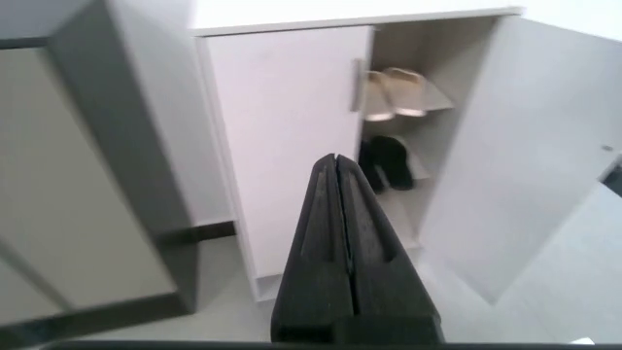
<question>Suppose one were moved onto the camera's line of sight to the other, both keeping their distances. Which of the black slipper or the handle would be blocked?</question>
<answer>The black slipper.</answer>
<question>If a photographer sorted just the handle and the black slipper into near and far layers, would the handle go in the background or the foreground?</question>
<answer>The foreground.</answer>
